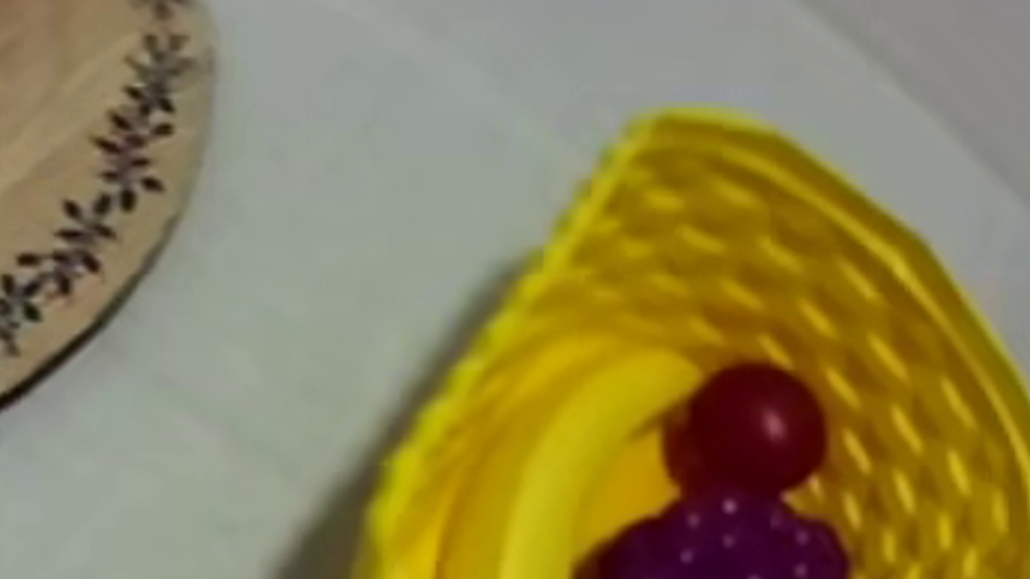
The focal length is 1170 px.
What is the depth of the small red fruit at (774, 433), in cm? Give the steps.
Real size ≈ 4.8 cm
Edges: (686, 407), (826, 448)
Size in the image = √((826 − 686)² + (448 − 407)²) = 146 px
Depth = focal length × real size / size in the image = 1170 × 4.8 / 146 = 38.5 cm
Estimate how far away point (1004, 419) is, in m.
0.338
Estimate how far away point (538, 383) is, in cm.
37.6
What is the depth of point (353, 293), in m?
0.367
